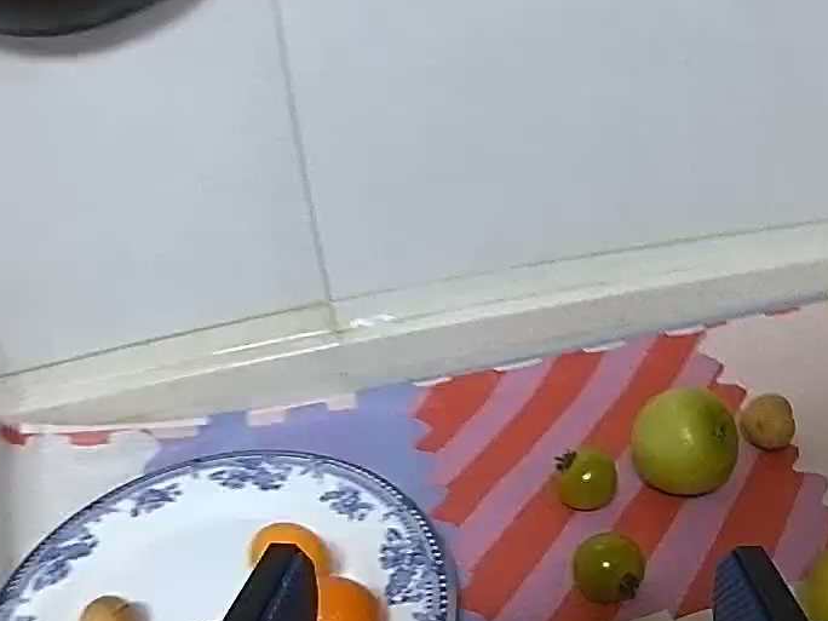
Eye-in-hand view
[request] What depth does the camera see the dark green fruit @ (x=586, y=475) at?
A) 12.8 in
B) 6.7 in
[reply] A
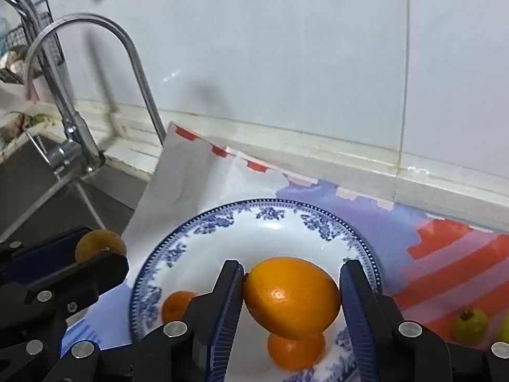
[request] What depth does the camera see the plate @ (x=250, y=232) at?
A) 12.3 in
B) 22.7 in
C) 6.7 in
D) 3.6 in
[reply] A
